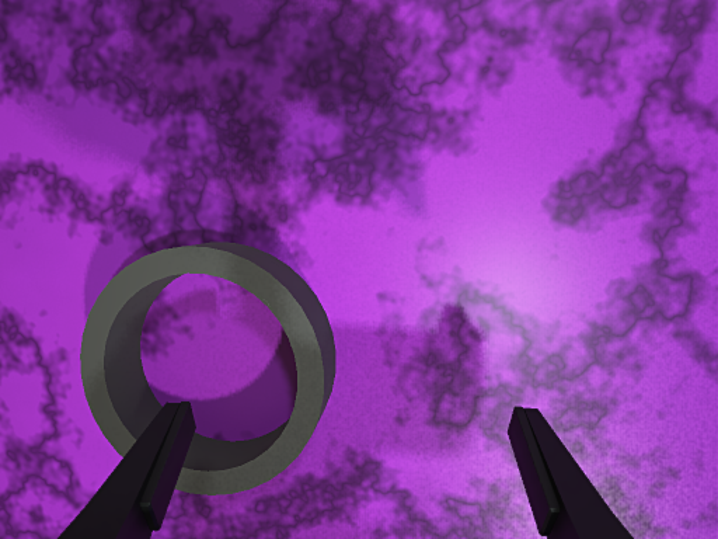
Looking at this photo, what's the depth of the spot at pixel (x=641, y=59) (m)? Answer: 0.167 m
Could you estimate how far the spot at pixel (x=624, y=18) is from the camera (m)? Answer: 0.166 m
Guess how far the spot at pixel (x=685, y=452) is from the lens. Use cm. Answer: 18.1 cm
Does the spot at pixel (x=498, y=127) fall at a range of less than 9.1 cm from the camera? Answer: no
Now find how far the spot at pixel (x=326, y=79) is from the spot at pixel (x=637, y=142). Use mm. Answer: 115 mm
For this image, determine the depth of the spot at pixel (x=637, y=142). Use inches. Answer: 6.7 in
